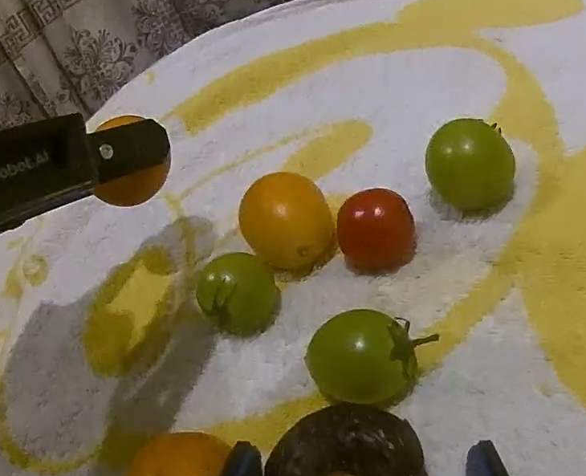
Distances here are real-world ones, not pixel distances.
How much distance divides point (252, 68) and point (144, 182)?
0.713ft

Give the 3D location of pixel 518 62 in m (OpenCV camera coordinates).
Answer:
(0.124, -0.106, 0.250)

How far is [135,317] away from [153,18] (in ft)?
1.77

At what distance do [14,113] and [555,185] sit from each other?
866 mm

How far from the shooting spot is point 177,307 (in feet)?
0.69

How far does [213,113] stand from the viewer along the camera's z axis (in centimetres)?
34.1

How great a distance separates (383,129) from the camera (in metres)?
0.25

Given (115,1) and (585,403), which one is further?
(115,1)

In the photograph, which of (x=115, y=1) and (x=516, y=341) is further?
(x=115, y=1)

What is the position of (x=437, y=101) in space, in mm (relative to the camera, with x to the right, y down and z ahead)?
(74, -75, 248)

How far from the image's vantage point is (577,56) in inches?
9.21

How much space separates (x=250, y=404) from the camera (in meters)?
0.16

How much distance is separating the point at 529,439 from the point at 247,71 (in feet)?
1.11

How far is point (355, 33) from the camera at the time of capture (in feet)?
1.17

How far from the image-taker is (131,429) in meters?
0.17

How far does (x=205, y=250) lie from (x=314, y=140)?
0.284 ft

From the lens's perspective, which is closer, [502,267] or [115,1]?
[502,267]

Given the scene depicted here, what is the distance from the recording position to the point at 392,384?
0.423 ft

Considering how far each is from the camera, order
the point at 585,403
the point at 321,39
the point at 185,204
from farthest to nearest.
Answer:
1. the point at 321,39
2. the point at 185,204
3. the point at 585,403

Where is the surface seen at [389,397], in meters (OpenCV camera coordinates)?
(0.027, 0.045, 0.132)

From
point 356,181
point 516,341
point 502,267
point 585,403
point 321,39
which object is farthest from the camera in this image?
point 321,39

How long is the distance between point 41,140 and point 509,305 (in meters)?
0.14

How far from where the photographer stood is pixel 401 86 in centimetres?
27.3
